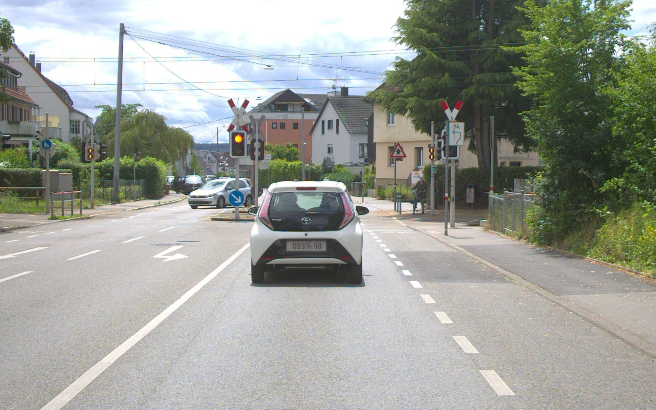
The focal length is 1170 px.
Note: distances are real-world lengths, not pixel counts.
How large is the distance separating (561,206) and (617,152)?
5.31ft

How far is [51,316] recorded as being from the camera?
1271cm

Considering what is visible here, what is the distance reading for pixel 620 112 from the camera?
23.5 meters

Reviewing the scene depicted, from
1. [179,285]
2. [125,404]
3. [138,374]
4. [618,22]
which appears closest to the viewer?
[125,404]

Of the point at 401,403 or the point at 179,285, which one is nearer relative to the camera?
the point at 401,403

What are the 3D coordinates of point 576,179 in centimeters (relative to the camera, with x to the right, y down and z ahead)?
(538, -46, 2508)

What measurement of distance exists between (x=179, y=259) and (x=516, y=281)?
6980 mm

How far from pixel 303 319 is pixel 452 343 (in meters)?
2.23

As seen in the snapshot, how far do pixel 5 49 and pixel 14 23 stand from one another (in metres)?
4.78

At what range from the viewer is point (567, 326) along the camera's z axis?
12.3 meters

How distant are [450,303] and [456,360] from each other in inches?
178

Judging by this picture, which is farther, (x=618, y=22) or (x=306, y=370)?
(x=618, y=22)

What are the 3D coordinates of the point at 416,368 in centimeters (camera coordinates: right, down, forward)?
(73, 135, 947)

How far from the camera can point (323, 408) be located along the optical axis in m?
7.79

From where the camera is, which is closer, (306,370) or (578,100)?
(306,370)

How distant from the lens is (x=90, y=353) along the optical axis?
1022 cm

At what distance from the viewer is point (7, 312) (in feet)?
43.0

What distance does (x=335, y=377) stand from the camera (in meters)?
8.96

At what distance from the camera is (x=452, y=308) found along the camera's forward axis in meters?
13.8

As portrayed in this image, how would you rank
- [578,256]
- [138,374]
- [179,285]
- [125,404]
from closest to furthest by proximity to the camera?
[125,404] < [138,374] < [179,285] < [578,256]

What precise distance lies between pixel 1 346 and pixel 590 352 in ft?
17.3

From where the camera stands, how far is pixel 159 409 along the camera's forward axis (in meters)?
7.75

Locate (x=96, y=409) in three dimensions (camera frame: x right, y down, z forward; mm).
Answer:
(-1488, 1349, 7606)
